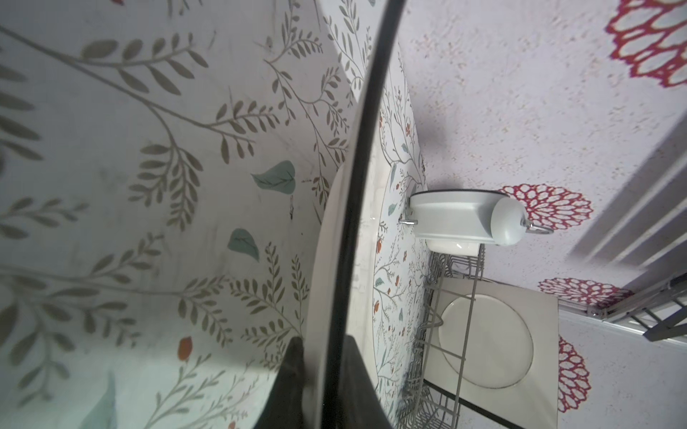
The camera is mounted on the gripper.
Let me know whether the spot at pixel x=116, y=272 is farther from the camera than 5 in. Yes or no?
no
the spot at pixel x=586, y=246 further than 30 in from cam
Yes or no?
no
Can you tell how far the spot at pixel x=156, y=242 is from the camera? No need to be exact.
about 3 in
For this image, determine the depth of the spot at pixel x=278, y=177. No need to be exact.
about 5 in
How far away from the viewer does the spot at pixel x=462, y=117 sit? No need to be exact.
about 13 in
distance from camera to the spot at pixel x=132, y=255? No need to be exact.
about 3 in
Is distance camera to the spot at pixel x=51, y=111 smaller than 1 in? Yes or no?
no
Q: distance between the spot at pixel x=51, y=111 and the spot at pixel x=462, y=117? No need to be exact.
about 16 in
